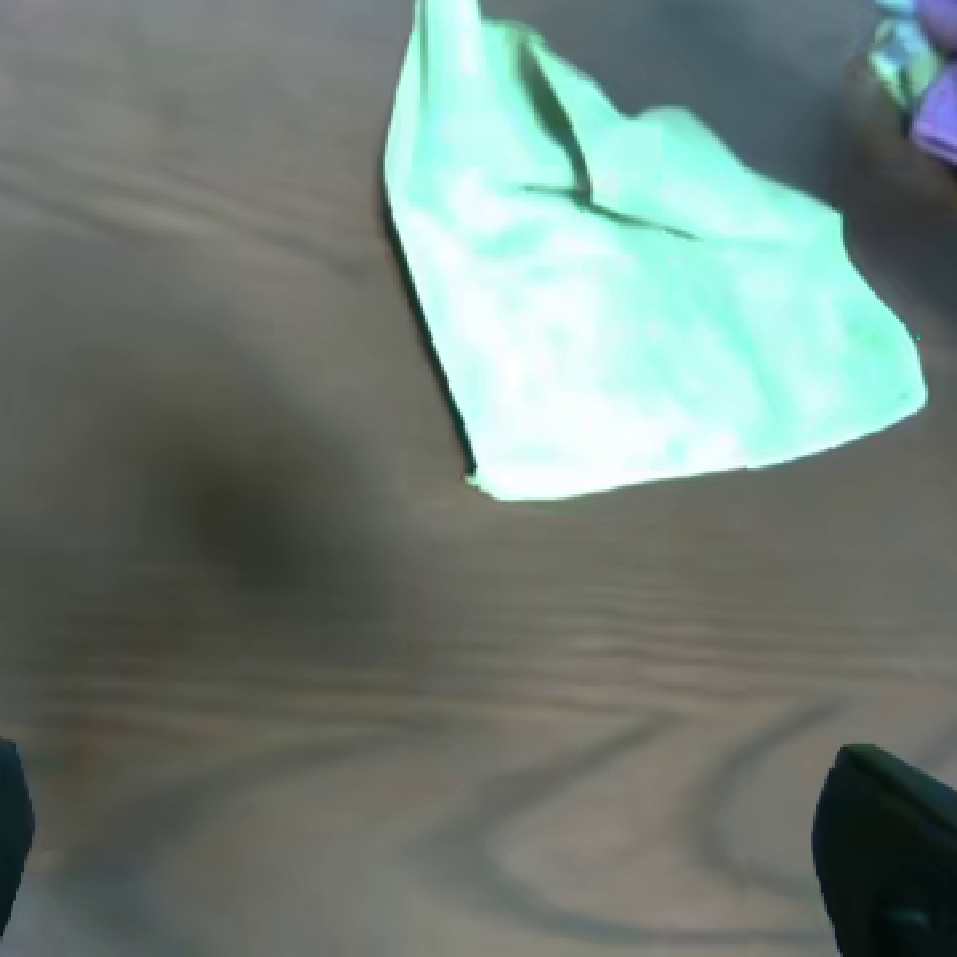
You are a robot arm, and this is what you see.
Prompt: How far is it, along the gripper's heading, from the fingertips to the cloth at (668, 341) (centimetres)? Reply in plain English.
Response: Estimated 31.9 centimeters.

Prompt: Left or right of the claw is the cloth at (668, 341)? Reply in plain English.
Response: For the cloth at (668, 341), it's right.

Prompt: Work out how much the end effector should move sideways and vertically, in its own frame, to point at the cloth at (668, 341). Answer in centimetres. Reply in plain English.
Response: You'd move 11.8 centimeters to the right and 4.7 centimeters down.

